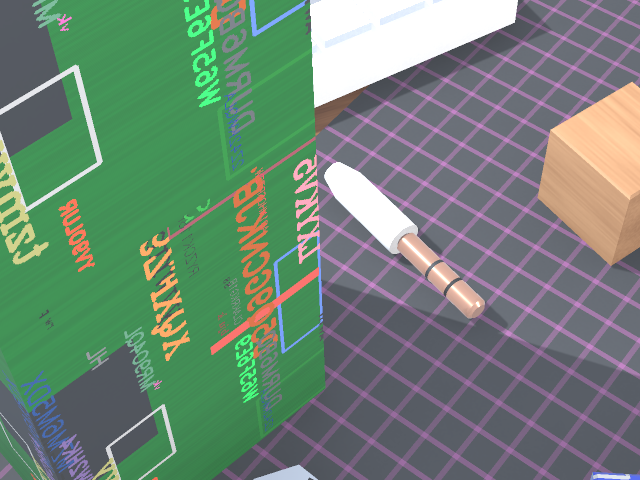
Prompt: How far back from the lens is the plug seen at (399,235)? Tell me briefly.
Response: 32.6 centimeters or so.

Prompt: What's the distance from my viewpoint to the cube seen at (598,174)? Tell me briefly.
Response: Estimated at 31.1 centimeters.

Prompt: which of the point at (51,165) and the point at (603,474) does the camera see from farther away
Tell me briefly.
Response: Looks like the point at (603,474).

